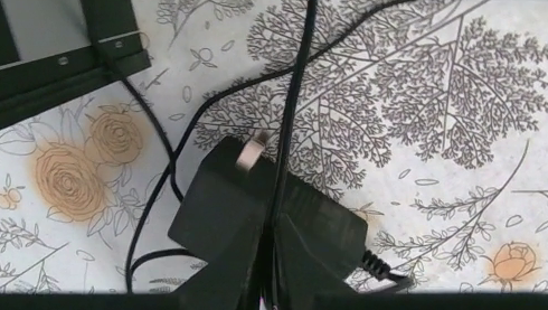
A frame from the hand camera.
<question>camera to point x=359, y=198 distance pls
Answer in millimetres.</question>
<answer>It's 211 mm away.</answer>
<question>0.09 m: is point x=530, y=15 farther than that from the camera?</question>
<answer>yep</answer>
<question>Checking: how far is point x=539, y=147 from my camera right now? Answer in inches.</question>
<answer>Around 7.2 in.</answer>
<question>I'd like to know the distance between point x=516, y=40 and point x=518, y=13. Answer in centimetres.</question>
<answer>Straight line: 0.9 cm.</answer>
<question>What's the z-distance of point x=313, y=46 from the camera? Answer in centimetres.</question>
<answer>Its depth is about 19.2 cm.</answer>
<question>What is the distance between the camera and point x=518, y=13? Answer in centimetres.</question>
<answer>17.0 cm from the camera.</answer>
